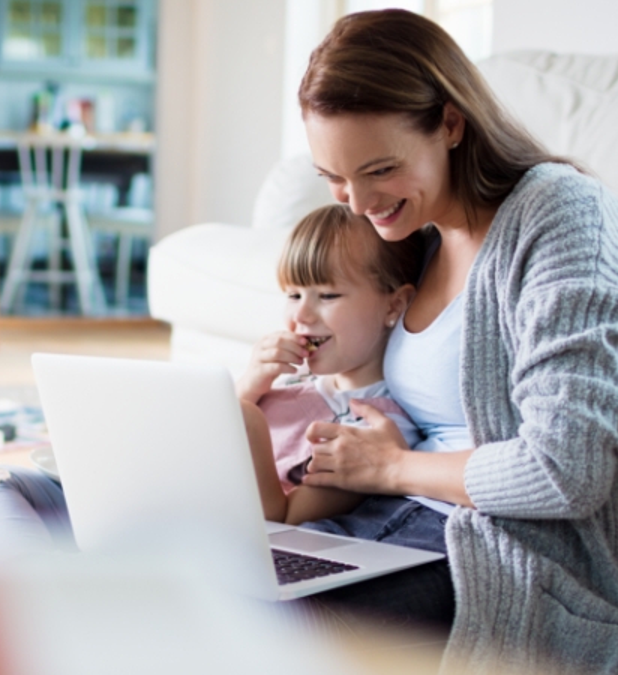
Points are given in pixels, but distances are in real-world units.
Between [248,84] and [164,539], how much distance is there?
13.1 ft

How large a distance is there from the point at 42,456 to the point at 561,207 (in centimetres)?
72

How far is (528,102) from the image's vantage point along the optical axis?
219 cm

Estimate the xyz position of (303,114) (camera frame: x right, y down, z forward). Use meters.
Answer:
(-0.01, -0.24, 1.21)

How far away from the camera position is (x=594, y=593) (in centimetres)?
115

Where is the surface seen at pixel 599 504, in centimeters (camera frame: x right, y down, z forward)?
(28, 16, 108)

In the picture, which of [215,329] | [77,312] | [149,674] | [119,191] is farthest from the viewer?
[119,191]

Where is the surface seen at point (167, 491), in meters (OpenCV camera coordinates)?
(-0.14, 0.15, 1.07)

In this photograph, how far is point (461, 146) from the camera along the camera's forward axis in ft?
4.01

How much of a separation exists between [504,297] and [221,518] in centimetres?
37

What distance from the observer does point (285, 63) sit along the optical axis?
4.65 meters

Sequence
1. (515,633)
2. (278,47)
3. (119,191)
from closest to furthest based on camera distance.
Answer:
1. (515,633)
2. (278,47)
3. (119,191)

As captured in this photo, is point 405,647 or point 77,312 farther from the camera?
point 77,312

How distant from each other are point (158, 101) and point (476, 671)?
4639 mm

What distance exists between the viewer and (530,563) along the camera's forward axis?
1104mm

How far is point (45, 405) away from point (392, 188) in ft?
1.40

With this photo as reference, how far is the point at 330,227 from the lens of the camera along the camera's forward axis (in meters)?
1.38

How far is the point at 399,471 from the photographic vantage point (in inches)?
47.8

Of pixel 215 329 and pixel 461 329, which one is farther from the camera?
pixel 215 329

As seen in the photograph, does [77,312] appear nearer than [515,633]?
No

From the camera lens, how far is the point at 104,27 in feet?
24.1

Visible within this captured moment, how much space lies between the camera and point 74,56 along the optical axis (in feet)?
23.9

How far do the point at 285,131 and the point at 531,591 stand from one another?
3765 millimetres
